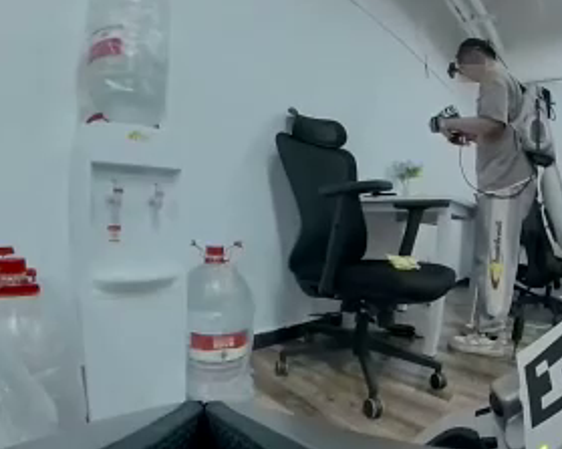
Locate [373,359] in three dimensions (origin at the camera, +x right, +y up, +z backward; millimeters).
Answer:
(442, -599, -1338)

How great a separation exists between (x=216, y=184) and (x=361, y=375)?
0.957 metres

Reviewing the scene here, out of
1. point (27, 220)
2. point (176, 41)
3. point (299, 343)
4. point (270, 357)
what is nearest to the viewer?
point (27, 220)

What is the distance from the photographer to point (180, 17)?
1046mm

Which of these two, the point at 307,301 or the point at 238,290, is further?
the point at 307,301

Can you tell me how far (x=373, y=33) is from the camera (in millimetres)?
2070

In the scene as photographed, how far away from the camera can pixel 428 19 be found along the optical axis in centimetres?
297.2

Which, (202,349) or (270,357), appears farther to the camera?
(270,357)

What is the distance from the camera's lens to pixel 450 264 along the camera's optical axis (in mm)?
1363

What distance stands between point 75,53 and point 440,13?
4.178 m

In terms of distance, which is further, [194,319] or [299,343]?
[299,343]

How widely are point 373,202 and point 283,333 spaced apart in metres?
0.800

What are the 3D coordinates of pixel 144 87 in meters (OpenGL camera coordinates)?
(-0.358, 0.390, -0.752)

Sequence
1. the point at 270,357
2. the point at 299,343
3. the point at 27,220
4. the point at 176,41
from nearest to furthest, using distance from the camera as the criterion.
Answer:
the point at 27,220 → the point at 176,41 → the point at 270,357 → the point at 299,343

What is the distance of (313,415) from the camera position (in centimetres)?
86.0

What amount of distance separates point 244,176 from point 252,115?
271 mm

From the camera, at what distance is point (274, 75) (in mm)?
1385

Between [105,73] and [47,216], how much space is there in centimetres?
45.6

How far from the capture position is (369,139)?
1.932 metres

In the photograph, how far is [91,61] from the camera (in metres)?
0.677

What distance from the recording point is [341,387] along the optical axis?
1.053 metres

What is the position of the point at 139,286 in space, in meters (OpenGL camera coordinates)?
(-0.345, -0.155, -0.688)

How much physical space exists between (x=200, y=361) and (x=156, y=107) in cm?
78.2
